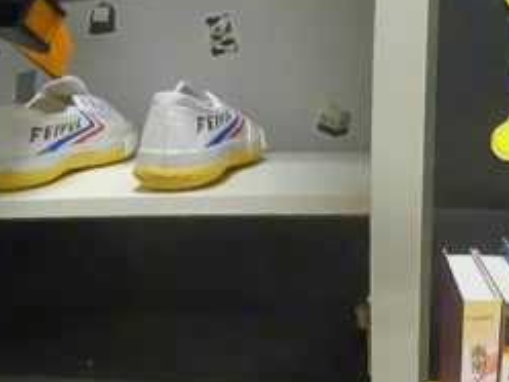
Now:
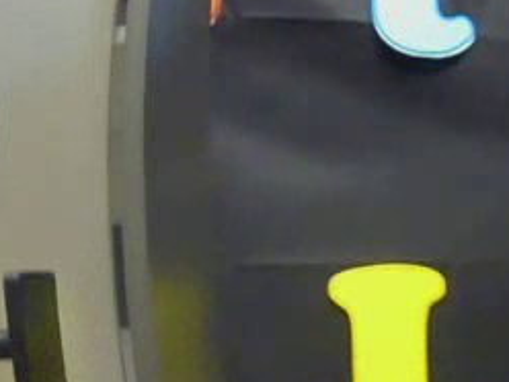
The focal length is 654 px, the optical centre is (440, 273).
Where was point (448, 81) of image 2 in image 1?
out of view
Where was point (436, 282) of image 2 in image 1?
out of view
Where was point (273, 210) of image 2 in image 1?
out of view
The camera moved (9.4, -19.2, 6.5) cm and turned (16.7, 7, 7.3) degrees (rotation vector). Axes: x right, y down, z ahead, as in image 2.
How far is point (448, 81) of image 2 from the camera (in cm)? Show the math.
Match in image 1: out of view, so can't triangulate
Estimated depth ≈ 92.0 cm
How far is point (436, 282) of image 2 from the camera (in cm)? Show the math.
Match in image 1: out of view, so can't triangulate
Estimated depth ≈ 89.2 cm
